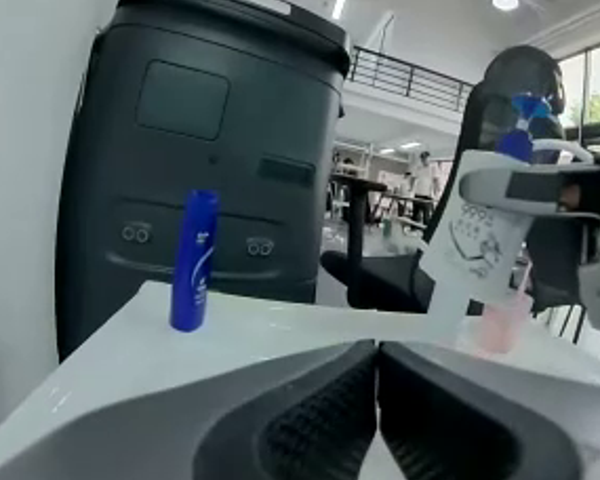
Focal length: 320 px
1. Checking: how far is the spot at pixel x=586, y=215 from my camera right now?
144 mm
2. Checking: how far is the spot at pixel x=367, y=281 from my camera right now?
914 mm
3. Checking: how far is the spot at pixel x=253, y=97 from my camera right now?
585 mm
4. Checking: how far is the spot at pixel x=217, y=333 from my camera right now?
421 mm
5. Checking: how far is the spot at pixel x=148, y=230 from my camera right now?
582 mm
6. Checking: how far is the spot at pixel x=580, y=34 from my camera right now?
3541 mm
